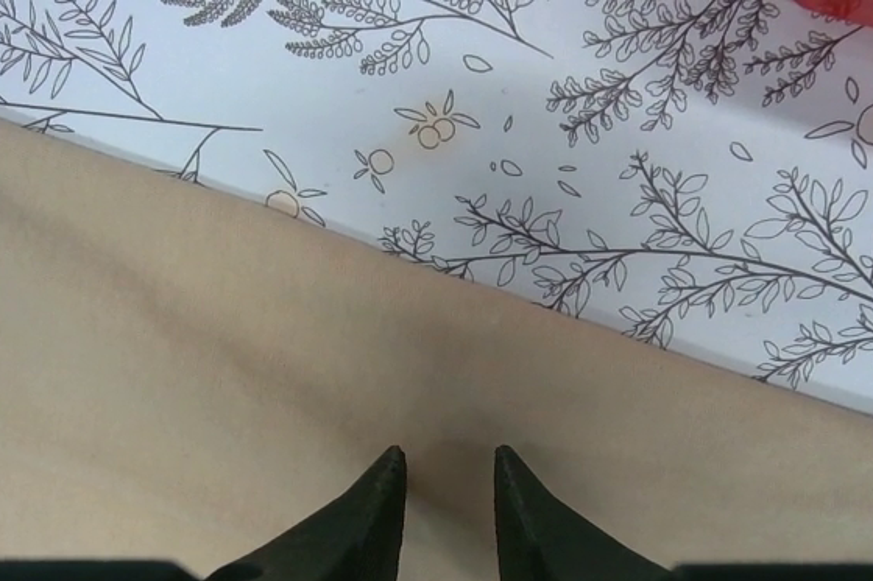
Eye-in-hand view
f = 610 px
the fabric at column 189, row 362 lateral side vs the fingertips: Left.
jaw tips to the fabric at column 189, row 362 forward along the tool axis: 0.03 m.
